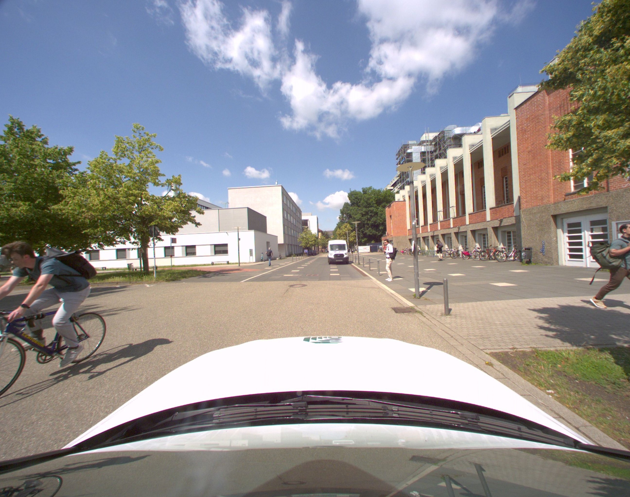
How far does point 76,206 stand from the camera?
1213 centimetres

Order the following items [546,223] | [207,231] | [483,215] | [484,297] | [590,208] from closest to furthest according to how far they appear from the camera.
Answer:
[484,297], [590,208], [546,223], [483,215], [207,231]

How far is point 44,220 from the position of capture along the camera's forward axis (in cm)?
1271

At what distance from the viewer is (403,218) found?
3999 centimetres

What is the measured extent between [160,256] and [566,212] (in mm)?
41167

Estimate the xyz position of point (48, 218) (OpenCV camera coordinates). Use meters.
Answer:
(-15.34, -1.58, 13.35)

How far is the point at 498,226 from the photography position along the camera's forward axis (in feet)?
62.4

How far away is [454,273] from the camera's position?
1101 centimetres

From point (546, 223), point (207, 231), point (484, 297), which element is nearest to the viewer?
point (484, 297)

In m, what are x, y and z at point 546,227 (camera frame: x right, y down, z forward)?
(11.60, -0.99, 12.01)

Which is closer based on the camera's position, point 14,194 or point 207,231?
point 14,194

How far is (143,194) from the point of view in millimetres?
13657

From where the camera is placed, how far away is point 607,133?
7.16 ft

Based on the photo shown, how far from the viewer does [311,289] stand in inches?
349

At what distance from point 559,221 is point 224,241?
3312 cm

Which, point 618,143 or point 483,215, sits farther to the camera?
point 483,215

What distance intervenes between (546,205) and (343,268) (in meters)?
12.0

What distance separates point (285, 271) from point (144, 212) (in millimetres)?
8762

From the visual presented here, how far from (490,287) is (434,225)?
2436cm

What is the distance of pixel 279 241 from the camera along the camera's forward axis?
171 ft

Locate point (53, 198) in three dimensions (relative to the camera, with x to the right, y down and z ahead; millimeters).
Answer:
(-15903, -2892, 14109)

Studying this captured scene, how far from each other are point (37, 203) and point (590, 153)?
23.6m

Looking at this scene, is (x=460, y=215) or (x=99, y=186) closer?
(x=99, y=186)
